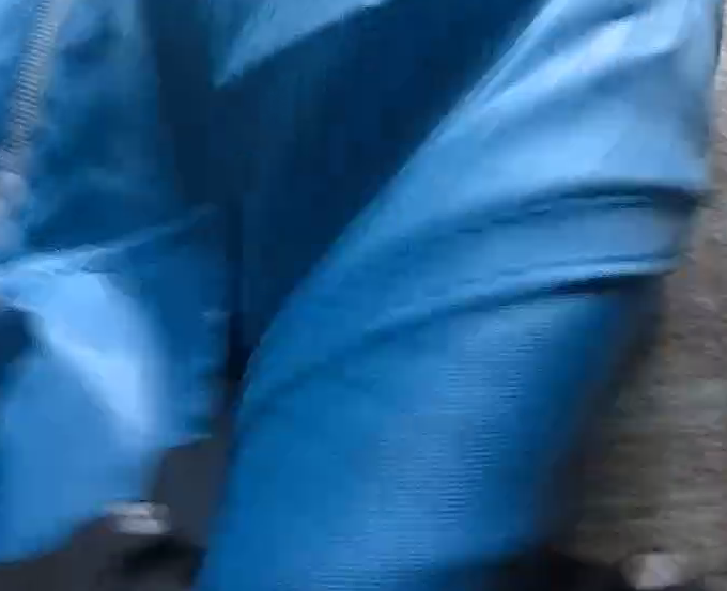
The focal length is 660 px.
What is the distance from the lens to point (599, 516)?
0.626 feet

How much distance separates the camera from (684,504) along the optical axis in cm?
18.3

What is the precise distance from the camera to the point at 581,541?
0.621 feet

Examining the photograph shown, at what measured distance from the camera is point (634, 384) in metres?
0.203
